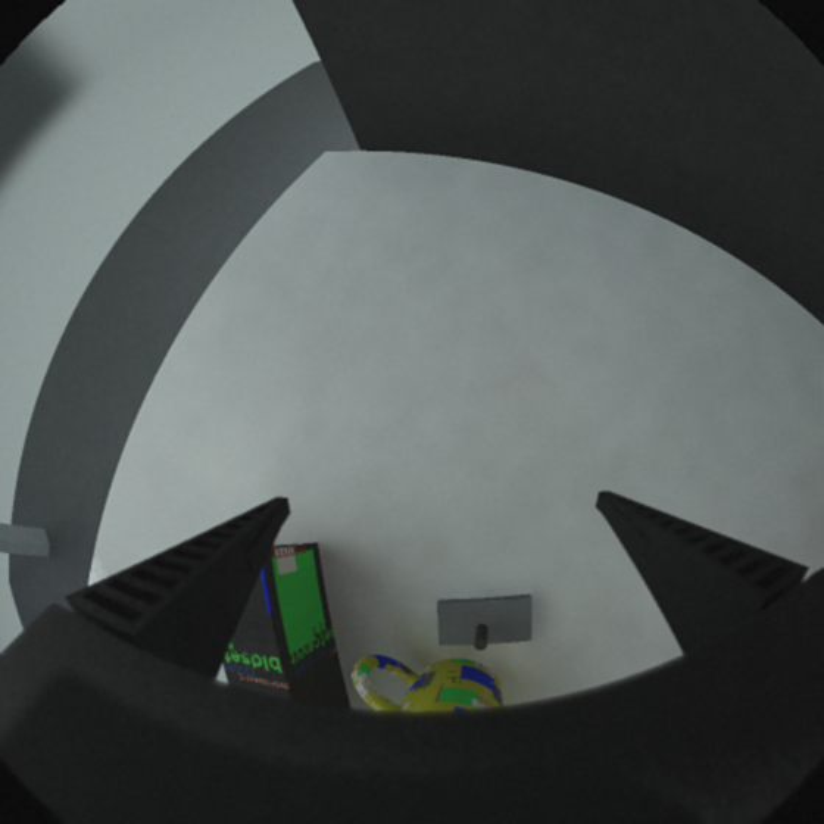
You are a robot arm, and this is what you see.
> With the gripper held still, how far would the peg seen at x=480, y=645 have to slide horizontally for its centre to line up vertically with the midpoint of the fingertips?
approximately 8.7 cm
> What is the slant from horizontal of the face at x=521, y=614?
approximately 0°
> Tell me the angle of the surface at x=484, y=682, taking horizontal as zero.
approximately 87°
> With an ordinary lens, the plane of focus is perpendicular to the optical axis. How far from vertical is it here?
approximately 70°
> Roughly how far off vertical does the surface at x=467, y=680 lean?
approximately 2°
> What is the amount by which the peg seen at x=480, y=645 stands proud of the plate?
approximately 3.0 cm
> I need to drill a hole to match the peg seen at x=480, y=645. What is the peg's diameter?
approximately 0.8 cm
